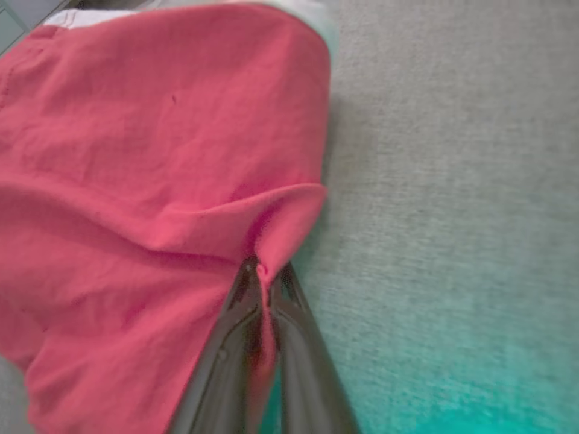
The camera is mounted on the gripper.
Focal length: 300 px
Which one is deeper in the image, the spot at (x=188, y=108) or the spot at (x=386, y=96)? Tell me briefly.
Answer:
That's the spot at (x=386, y=96).
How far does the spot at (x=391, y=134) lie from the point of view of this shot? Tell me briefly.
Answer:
4.6 inches, roughly.
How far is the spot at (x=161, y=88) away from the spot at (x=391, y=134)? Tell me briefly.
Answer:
~3.4 inches
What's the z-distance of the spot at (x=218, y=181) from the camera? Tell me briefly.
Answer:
Maybe 3.9 inches.
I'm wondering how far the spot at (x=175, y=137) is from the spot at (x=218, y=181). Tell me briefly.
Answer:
Just about 0.9 inches.
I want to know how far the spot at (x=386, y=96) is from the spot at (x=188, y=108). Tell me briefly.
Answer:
Around 3.1 inches, point to point.
